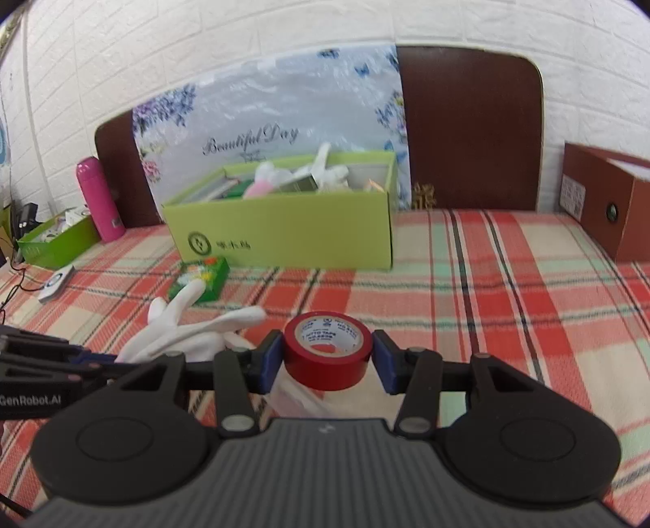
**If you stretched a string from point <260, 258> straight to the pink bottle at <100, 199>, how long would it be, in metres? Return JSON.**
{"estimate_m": 0.455}

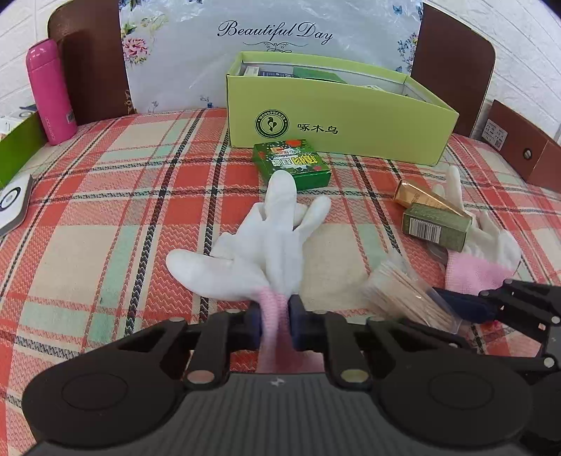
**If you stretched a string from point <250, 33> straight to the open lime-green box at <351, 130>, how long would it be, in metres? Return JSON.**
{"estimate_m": 0.220}

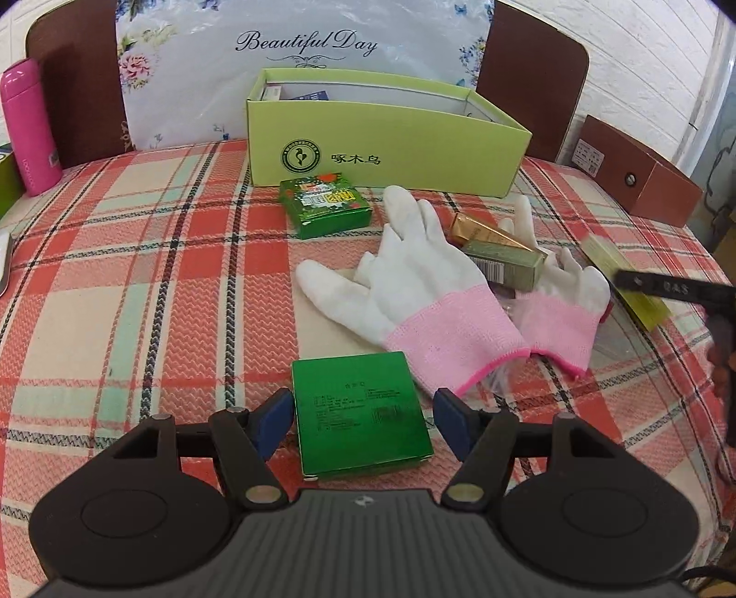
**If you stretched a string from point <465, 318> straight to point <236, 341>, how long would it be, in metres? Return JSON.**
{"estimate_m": 0.136}

